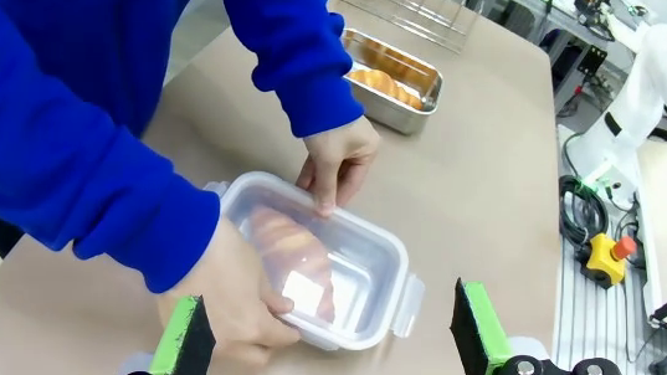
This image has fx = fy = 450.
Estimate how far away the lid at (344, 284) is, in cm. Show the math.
Actual span ≈ 18.3 cm
Edge pixels: (286, 182), (377, 342)
Apparent span = √((377 − 286)² + (342 − 182)²) = 184 px
Depth = focal length × actual span ÷ apparent span = 450 × 18.3 ÷ 184 = 44.8 cm
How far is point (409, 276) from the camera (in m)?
0.490
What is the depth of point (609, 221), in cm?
84.8
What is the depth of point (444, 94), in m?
0.742
